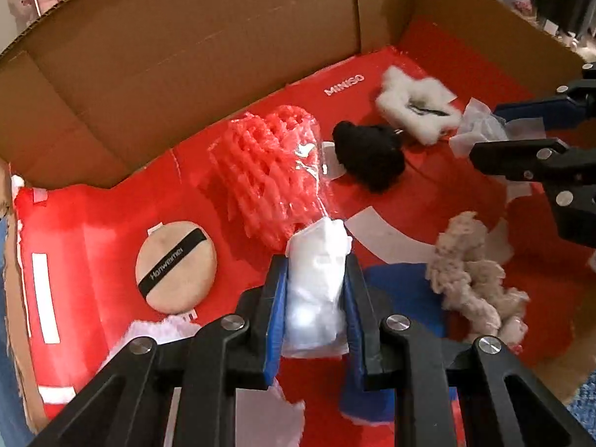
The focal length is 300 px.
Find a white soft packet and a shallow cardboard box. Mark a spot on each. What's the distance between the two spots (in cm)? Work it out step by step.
White soft packet: at (316, 251), depth ≈ 10.8 cm
Shallow cardboard box: at (234, 9), depth ≈ 15.8 cm
Difference in the image plane ≈ 14.0 cm
Depth difference = 15.8 − 10.8 = 5.0 cm
Straight-line distance = √(difference in the image plane² + depth difference²) = √(14.0² + 5.0²) = 14.9 cm
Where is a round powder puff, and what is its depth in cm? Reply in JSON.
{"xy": [188, 278], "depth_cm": 14.7}
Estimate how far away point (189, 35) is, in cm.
15.5
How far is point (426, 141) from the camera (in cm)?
18.0
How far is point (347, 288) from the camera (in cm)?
9.6
